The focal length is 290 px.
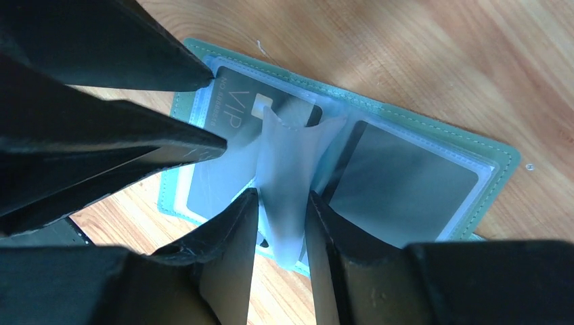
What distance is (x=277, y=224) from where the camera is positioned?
15.2cm

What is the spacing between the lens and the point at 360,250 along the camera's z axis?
0.230ft

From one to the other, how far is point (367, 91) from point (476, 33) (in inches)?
1.75

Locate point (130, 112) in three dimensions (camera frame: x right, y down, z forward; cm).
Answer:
(-4.3, -1.3, 8.0)

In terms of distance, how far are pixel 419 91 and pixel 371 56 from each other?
0.025 metres

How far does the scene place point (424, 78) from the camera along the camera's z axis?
119 millimetres

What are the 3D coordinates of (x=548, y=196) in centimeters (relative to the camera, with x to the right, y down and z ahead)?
(10.9, 1.5, 11.9)

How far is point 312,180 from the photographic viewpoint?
14.1 centimetres

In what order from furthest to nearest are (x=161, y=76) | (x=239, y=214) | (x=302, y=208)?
(x=302, y=208) → (x=161, y=76) → (x=239, y=214)

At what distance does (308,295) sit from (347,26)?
0.485 feet

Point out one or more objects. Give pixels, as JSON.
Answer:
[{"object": "pale clear pocket leaf", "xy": [288, 152]}]

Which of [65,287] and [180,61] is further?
[180,61]

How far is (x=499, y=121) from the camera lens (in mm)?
116

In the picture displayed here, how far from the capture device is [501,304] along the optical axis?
30 millimetres

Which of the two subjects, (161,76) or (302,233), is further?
(302,233)

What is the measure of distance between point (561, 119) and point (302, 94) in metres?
0.101

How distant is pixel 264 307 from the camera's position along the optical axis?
188 millimetres

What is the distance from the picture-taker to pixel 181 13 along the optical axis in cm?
14.2
